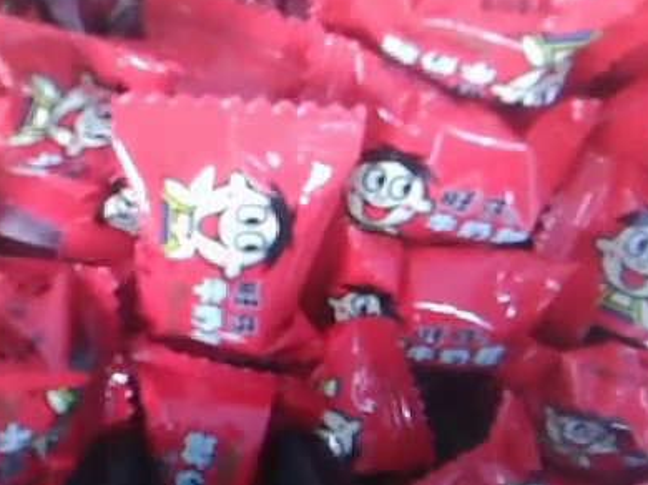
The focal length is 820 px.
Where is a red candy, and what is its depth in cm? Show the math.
Pixel: (238, 201)
Edges: (222, 347), (239, 102)
Span in the image = √((239 - 222)² + (347 - 102)²) = 246 px
Actual span ≈ 3.3 cm
Depth = focal length · actual span / span in the image = 820 · 3.3 / 246 = 11.0 cm
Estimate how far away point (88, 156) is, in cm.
10.5
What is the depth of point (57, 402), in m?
0.107
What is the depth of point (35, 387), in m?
0.106
